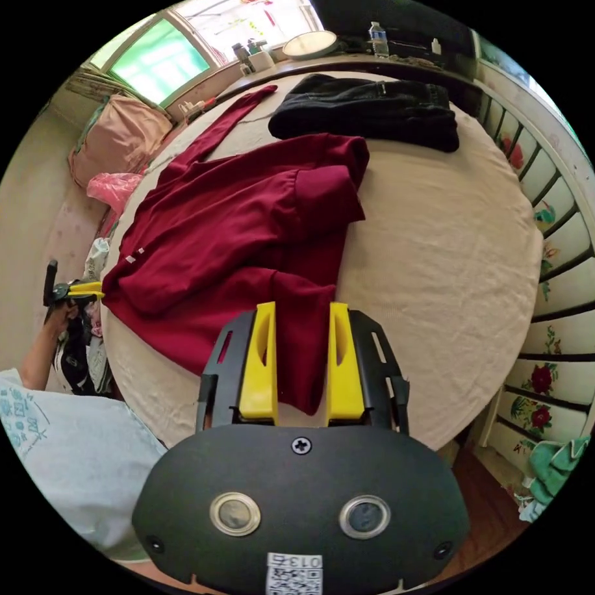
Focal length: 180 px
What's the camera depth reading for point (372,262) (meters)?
About 0.176 m.

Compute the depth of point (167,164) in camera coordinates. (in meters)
About 0.444 m.

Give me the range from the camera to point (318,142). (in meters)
About 0.197 m.

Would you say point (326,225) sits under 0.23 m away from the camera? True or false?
True.

